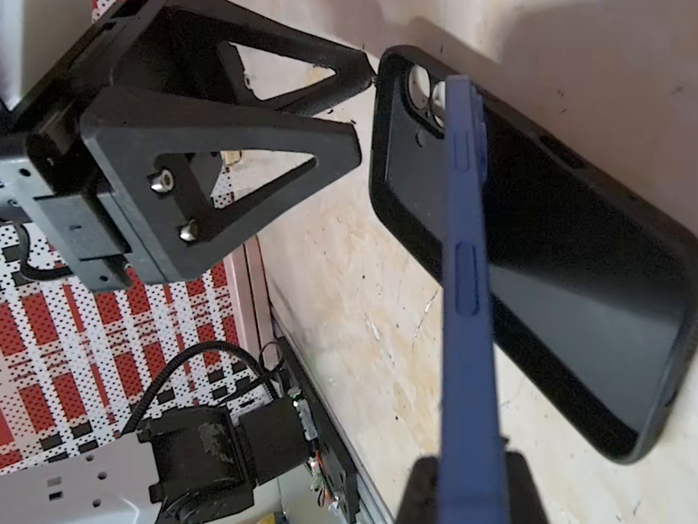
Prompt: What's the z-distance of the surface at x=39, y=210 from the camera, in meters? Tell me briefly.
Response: About 0.199 m from the camera.

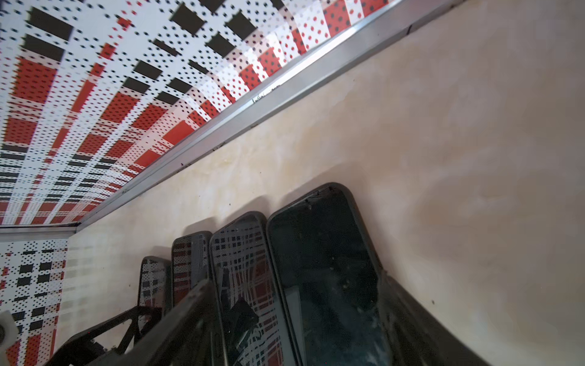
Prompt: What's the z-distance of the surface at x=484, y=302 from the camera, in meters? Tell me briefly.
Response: About 0.097 m from the camera.

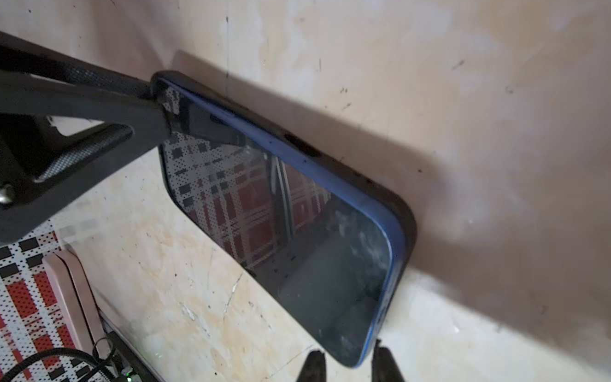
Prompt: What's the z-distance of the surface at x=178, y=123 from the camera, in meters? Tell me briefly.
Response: About 0.158 m from the camera.

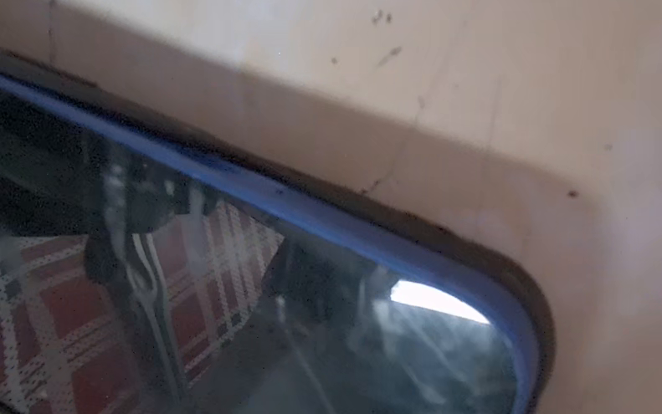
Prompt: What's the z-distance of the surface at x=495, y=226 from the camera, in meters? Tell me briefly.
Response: About 0.080 m from the camera.

